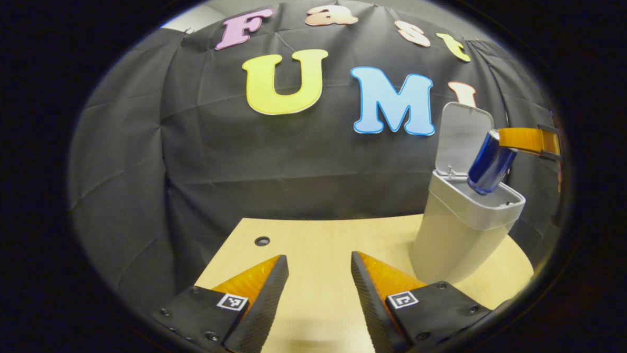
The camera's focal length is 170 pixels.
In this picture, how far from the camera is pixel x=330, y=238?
about 20.9 in
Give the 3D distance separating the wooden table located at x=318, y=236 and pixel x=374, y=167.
about 14.2 in
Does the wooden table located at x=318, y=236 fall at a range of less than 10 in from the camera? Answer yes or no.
no
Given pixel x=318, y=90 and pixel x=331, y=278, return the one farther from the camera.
pixel x=318, y=90
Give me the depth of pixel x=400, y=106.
about 20.6 in
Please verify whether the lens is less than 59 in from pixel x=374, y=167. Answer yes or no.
yes
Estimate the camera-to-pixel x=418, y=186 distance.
about 24.4 in
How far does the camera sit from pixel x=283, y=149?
about 24.4 in
